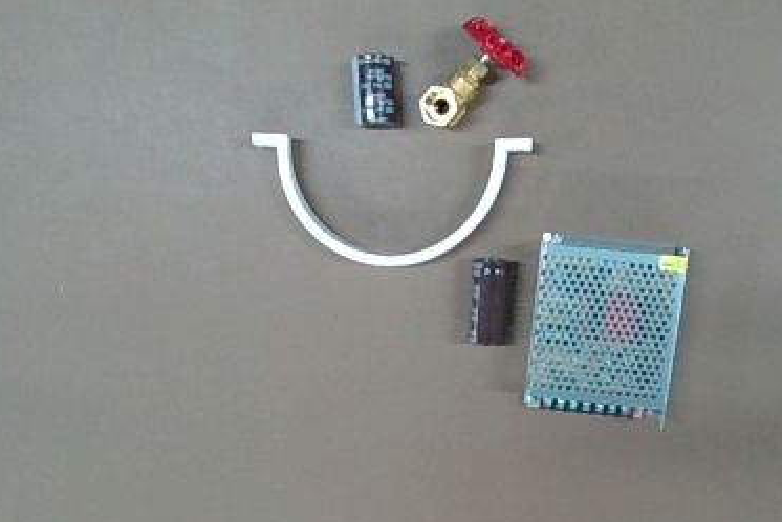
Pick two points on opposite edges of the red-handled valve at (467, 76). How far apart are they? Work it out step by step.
True size ≈ 7.5 cm
Edges: (426, 122), (504, 37)
Size in pixels = √((504 - 426)² + (122 - 37)²) = 115 px
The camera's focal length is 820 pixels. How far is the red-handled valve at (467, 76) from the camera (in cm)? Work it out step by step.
Distance = focal length × true size / size in pixels = 820 × 7.5 / 115 = 53.5 cm
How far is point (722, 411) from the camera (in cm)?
61.4
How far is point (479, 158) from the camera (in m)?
0.587
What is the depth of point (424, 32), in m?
0.572
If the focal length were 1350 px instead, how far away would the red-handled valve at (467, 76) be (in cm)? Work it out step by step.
Distance = focal length × true size / size in pixels = 1350 × 7.5 / 115 = 88.0 cm
